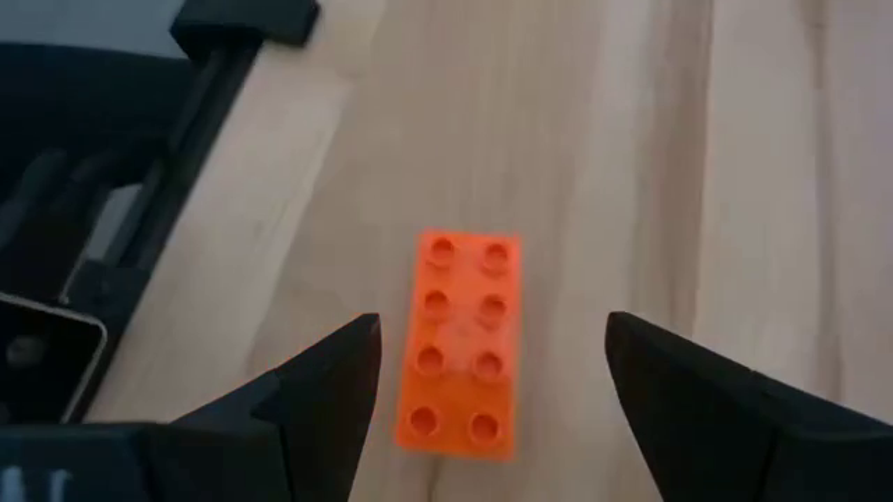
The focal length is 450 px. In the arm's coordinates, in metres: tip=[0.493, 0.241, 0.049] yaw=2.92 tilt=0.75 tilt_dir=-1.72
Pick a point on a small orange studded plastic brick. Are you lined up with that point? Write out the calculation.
Small orange studded plastic brick: pixel (463, 343)
Spot straight below the gripper: (491, 346)
Offset right in the picture ≈ -0.007 m
Offset up in the picture ≈ 0.000 m
Picture right, in the arm's axes = (cos(yaw), sin(yaw)) = (cos(2.92), sin(2.92)) = (-0.976, 0.220)
Picture up, in the arm's axes = (-sin(yaw), cos(yaw)) = (-0.220, -0.976)
Move = offset right · picture right + offset up · picture up = -0.007 · (-0.976, 0.220) + 0.000 · (-0.220, -0.976) = (0.007, -0.002) m
Goal = tip + move = (0.493, 0.241) + (0.007, -0.002) = (0.500, 0.239) m
Length of the move = √(0.007² + (-0.002)²) = 0.007 m
Lined up (within 0.02 m)? 0.007 < 0.02, so yes
